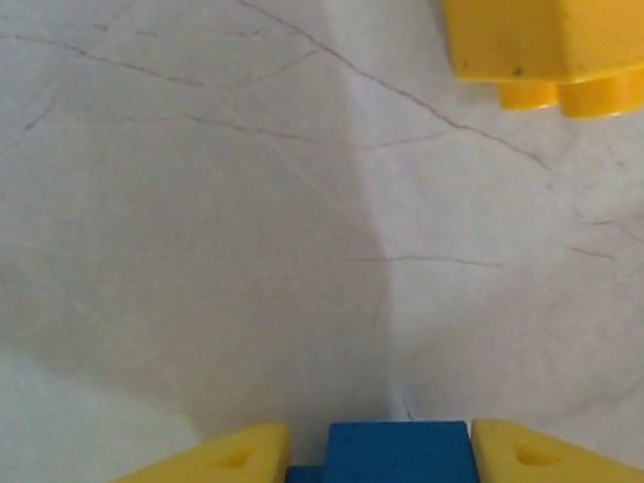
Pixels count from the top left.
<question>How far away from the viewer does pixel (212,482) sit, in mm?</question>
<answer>75 mm</answer>
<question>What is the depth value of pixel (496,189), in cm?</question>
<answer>9.8 cm</answer>
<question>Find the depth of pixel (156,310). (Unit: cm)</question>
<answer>9.3 cm</answer>
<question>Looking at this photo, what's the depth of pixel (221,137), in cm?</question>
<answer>8.9 cm</answer>
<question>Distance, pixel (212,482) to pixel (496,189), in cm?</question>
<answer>5.4 cm</answer>
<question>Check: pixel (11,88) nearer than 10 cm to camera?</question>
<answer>yep</answer>
